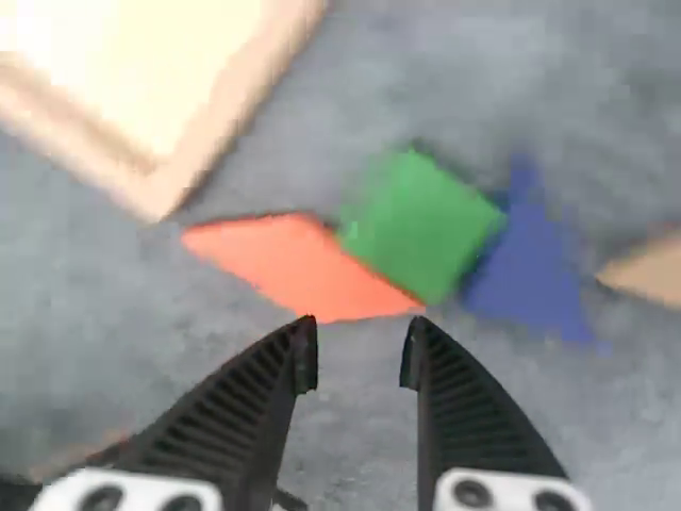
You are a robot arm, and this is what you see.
distance camera to the green square at (419, 225) - 14 cm
3D dist the orange parallelogram at (293, 265) to the point at (468, 426) - 7 cm
the blue triangle at (527, 265) or the point at (76, 362) in front - the blue triangle at (527, 265)
